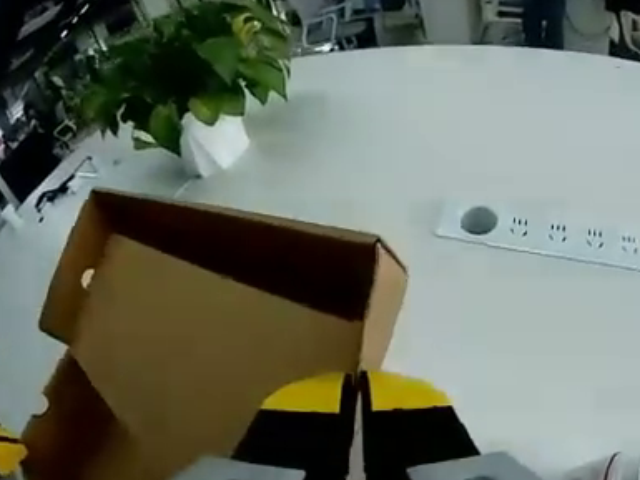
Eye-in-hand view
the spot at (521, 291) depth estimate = 10.7 in
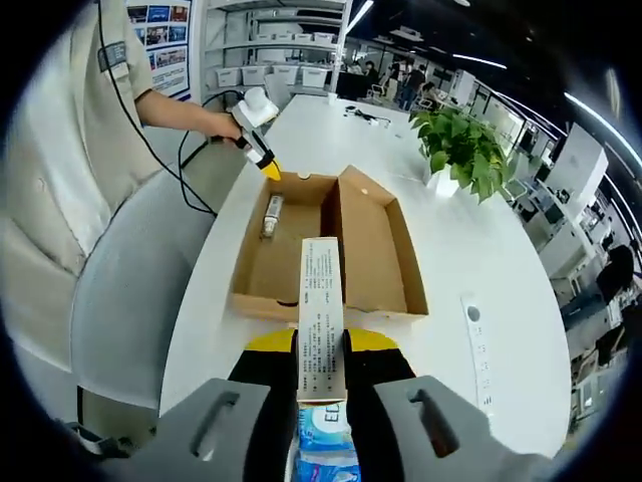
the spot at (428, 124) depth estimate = 21.1 in
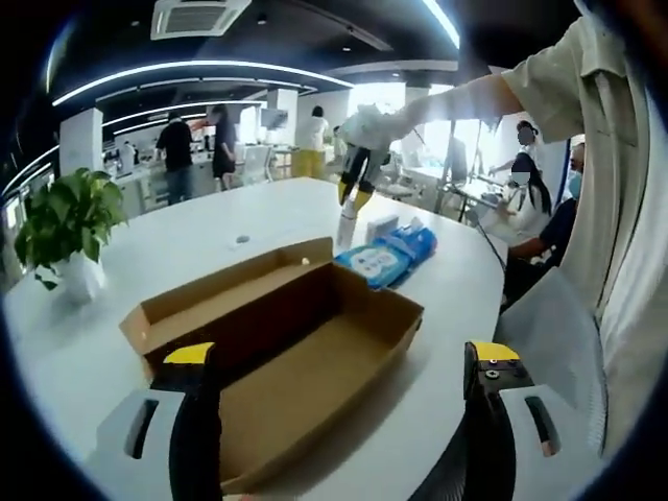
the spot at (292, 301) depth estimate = 11.2 in
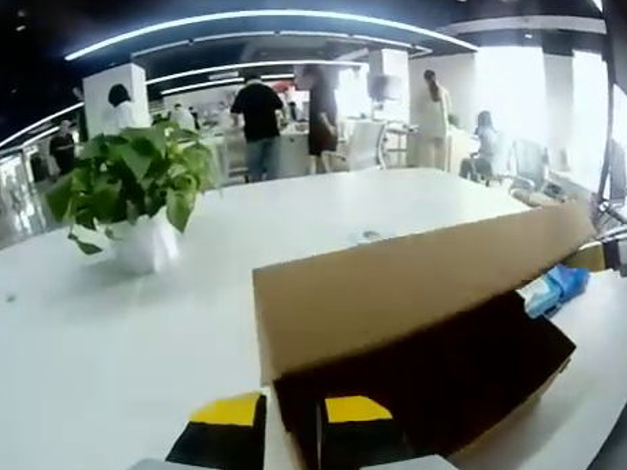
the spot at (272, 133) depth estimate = 109.6 in
